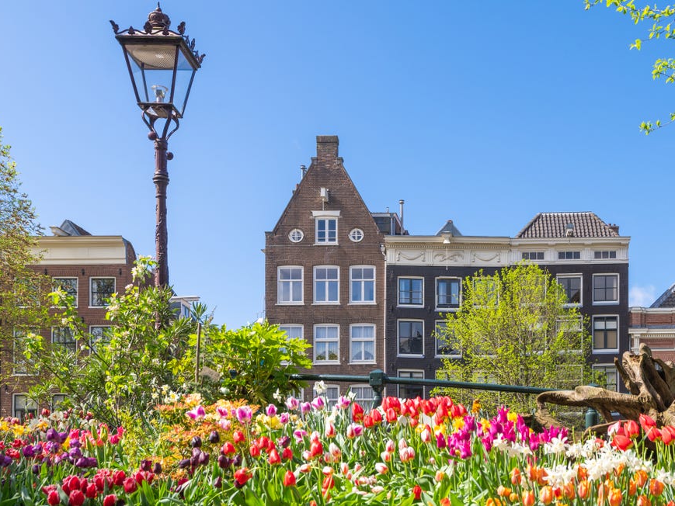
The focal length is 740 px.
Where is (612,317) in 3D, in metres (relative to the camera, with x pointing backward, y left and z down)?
(-35.39, -13.22, 3.08)

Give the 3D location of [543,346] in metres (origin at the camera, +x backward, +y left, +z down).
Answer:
(-31.08, -8.68, 3.95)

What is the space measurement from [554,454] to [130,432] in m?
2.38

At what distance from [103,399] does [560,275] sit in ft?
106

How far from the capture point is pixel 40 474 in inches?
146

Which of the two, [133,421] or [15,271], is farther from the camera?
[15,271]

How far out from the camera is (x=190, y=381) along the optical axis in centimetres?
594

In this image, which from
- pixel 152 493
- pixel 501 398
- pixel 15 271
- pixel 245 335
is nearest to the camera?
pixel 152 493

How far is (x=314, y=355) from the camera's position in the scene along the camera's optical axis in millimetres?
35205

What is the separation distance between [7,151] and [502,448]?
880 inches

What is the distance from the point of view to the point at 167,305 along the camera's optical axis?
643 centimetres

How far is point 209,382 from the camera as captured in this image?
5.95 meters

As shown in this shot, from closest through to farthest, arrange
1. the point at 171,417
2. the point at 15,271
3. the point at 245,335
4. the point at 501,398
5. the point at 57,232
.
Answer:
the point at 171,417 < the point at 245,335 < the point at 15,271 < the point at 501,398 < the point at 57,232

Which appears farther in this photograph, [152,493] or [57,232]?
[57,232]

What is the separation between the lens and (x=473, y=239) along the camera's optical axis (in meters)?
35.4

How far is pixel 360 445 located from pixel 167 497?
51.6 inches

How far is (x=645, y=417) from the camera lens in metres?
3.50

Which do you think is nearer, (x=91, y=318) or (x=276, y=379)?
(x=276, y=379)

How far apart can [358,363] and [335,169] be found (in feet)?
31.5

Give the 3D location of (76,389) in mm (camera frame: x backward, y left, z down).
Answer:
(-6236, 2190, 1144)

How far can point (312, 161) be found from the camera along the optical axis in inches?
1450

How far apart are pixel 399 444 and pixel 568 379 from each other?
29.8m

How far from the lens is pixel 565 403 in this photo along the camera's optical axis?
14.9 feet
